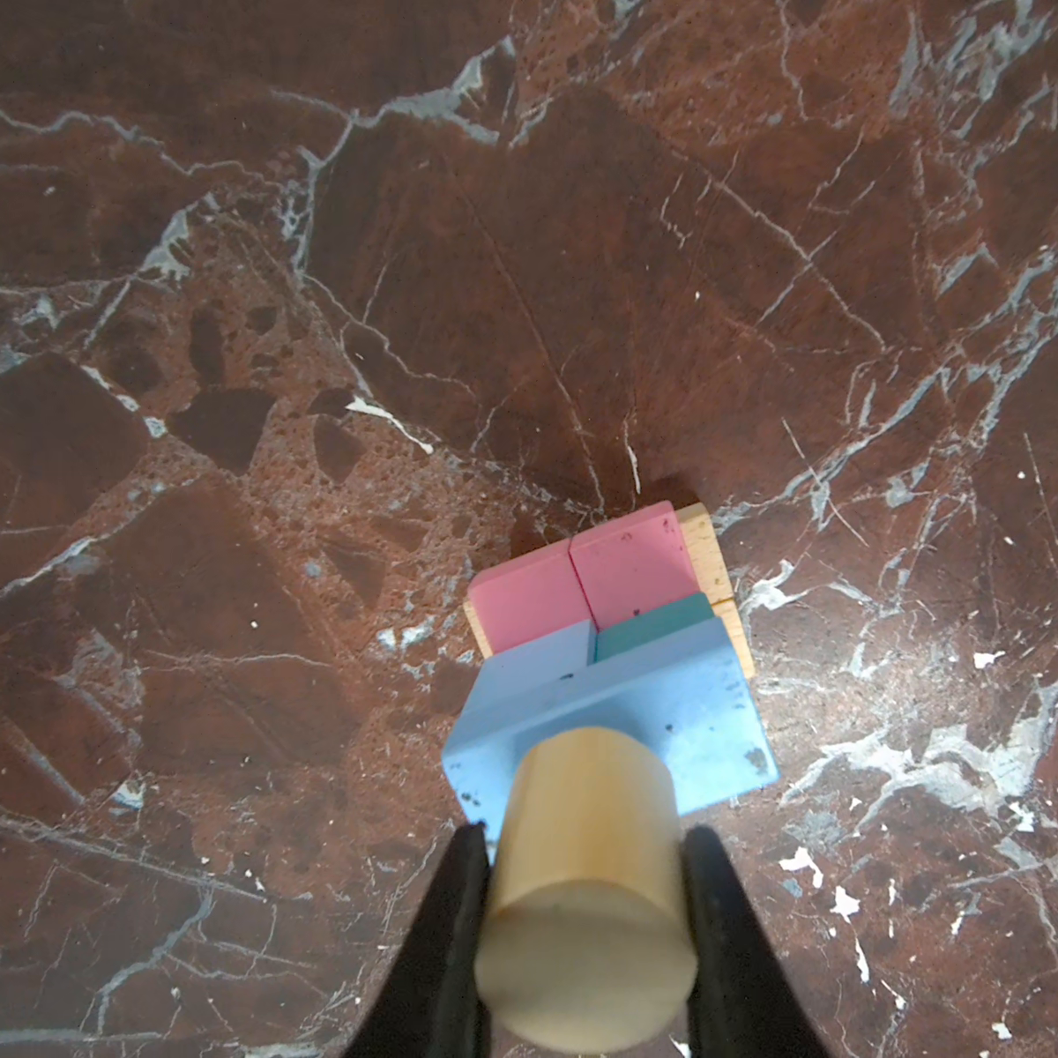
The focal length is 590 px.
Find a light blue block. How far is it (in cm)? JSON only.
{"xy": [666, 692], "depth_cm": 11.1}
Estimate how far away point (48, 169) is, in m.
0.161
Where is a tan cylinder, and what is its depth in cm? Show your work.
Position in the image: (584, 957)
Edge pixels: (493, 872), (686, 910)
Size in the image = √((686 - 493)² + (910 - 872)²) = 197 px
Real size ≈ 2.6 cm
Depth = focal length × real size / size in the image = 590 × 2.6 / 197 = 7.8 cm
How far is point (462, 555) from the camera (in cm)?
18.3
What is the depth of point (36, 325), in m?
0.170
